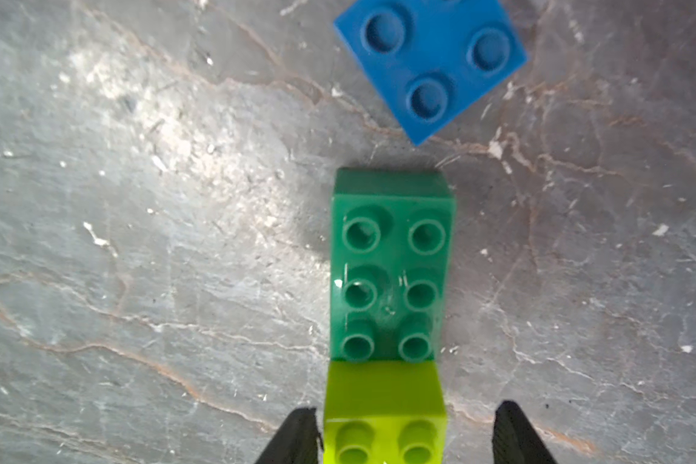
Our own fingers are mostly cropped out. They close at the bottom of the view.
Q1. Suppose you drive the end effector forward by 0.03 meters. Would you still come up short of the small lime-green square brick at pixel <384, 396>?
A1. no

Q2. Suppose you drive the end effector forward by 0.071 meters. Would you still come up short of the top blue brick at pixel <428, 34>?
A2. no

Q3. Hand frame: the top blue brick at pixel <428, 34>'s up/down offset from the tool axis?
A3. up: 0.080 meters

